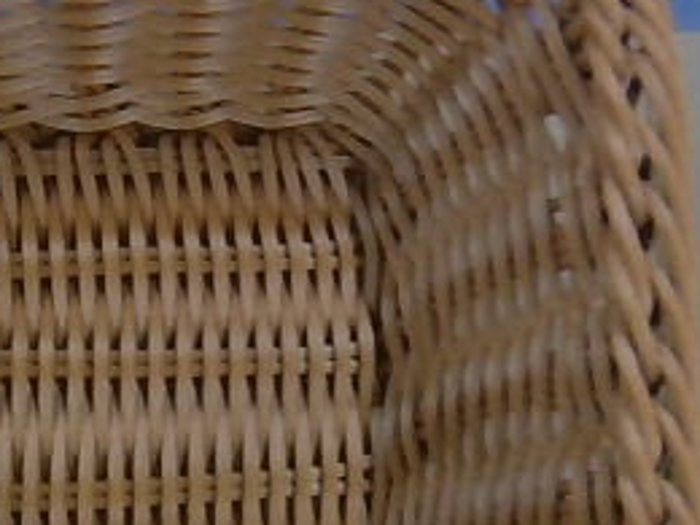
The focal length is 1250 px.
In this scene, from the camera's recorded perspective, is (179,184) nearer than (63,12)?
No

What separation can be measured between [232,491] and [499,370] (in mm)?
58

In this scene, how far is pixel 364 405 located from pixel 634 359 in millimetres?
63

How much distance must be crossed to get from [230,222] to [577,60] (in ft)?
0.252

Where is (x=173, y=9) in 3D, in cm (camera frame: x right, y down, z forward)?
(-3.2, -4.5, 22.8)

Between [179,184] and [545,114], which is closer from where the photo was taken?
[545,114]

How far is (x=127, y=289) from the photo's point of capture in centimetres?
25.0

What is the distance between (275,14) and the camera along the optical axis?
0.762 feet

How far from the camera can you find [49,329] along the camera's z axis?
9.57 inches

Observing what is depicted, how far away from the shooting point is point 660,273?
0.681 ft

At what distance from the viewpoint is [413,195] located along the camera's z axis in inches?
9.87

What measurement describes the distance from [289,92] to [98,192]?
0.044m

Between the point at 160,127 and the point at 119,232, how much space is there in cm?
2.3

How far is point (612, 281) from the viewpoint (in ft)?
0.679

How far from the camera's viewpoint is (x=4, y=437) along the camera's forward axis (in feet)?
0.776

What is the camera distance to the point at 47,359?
0.241 metres

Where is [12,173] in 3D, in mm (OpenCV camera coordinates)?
(-68, -18, 249)

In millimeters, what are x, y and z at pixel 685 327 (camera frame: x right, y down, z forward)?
(53, 11, 206)

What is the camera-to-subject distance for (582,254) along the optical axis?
21.3 cm
